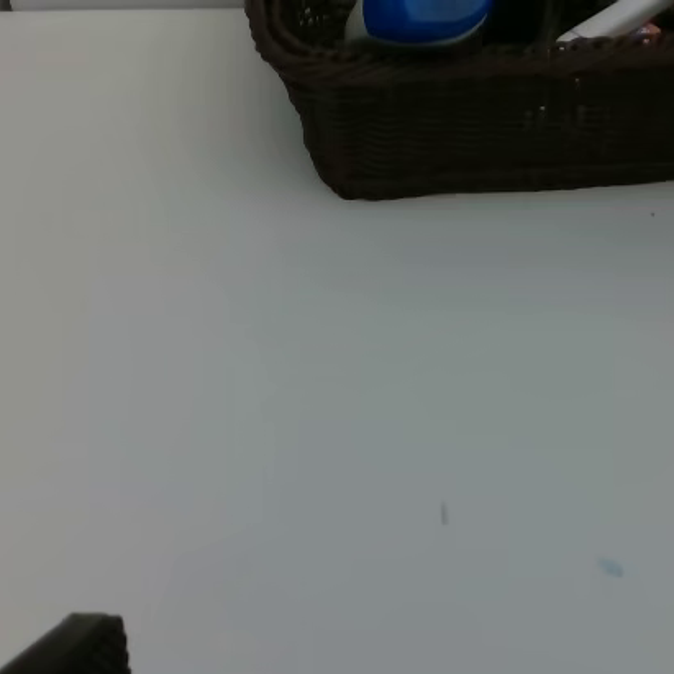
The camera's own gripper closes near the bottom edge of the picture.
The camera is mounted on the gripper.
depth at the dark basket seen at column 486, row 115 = 49 cm
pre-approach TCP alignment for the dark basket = right: 3 cm / up: 1 cm
